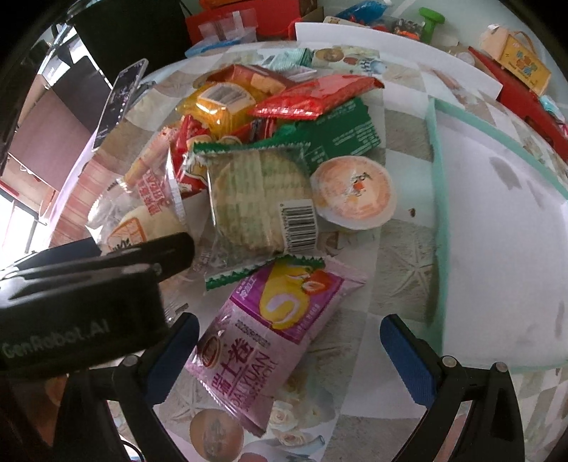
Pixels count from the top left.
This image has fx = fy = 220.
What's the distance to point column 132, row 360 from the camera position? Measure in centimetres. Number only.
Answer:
6.0
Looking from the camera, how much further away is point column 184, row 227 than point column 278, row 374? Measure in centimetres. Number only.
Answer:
2.3
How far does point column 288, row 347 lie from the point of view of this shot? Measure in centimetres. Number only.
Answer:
9.2
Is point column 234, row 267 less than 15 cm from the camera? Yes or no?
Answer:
Yes.
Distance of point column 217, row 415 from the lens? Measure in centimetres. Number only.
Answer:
11.0
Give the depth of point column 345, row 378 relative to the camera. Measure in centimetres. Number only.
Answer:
11.1
